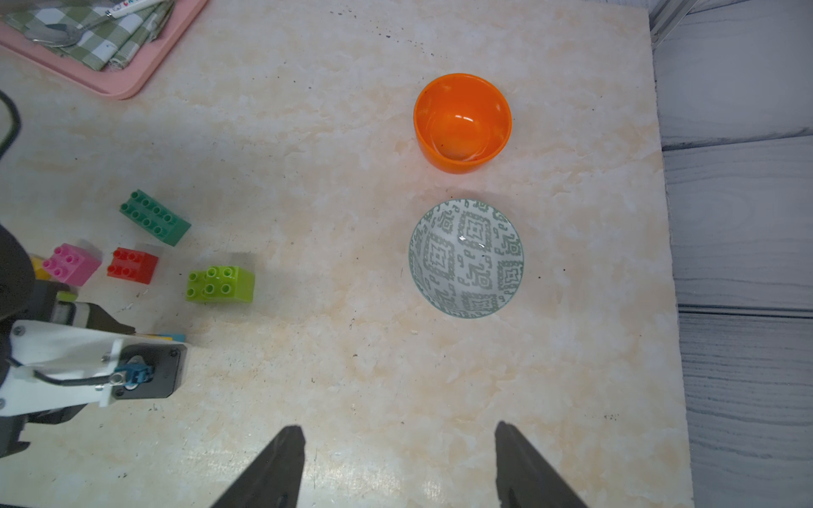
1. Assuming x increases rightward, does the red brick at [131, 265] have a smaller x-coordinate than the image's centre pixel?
yes
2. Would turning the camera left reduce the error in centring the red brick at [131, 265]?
yes
